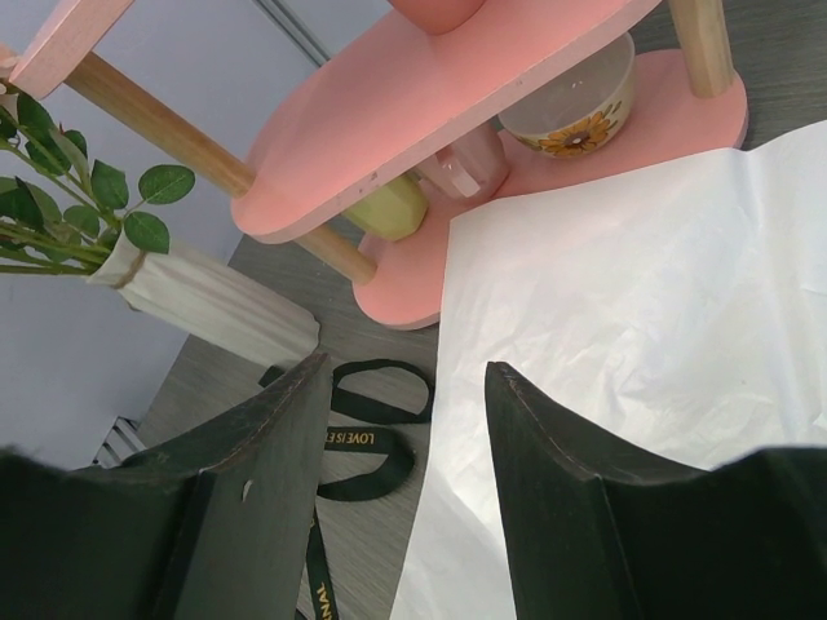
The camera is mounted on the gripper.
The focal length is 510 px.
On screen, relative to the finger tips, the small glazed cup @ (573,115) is higher.
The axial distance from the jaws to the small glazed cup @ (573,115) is 28 centimetres.
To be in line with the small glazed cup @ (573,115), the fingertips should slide 12 centimetres right.
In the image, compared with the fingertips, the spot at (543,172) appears higher.
